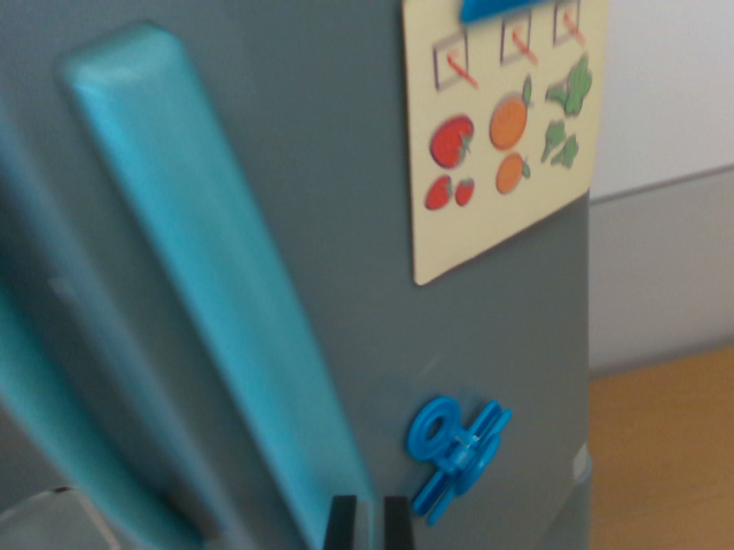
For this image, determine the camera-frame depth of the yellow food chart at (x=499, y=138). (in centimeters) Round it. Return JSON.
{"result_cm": 19}
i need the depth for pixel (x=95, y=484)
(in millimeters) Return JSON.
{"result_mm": 248}
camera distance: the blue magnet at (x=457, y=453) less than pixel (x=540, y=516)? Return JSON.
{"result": true}
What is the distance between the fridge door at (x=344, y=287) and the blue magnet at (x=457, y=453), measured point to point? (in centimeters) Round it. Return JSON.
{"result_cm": 8}
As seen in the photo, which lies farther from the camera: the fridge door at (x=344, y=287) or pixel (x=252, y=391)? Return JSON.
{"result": "fridge door at (x=344, y=287)"}
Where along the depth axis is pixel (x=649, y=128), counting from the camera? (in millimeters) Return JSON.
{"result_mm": 472}
